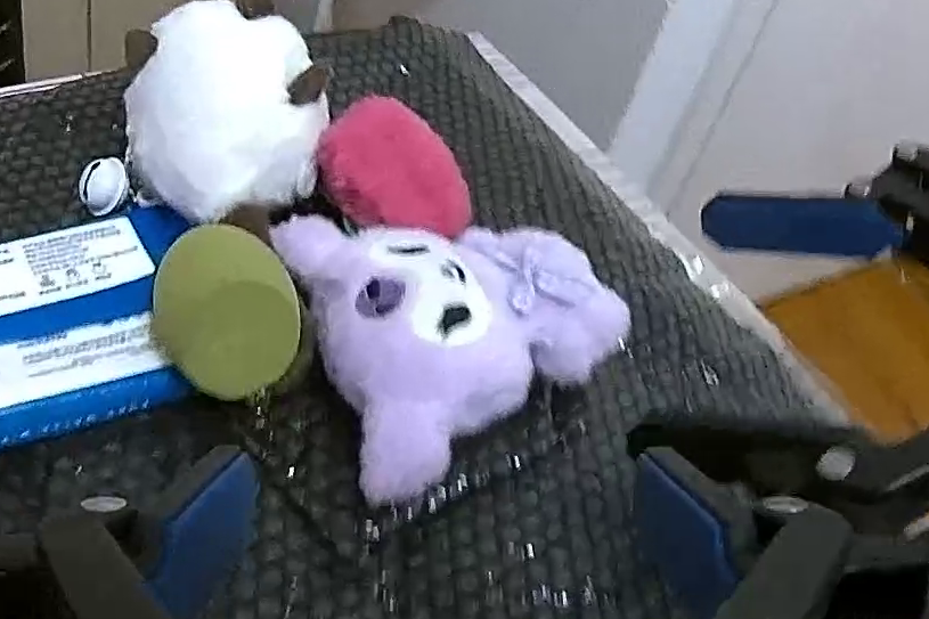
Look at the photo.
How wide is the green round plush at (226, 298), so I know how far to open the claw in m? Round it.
0.04 m
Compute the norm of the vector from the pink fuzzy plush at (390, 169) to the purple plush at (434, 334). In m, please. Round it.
0.07 m
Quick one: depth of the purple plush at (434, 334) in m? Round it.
0.23 m
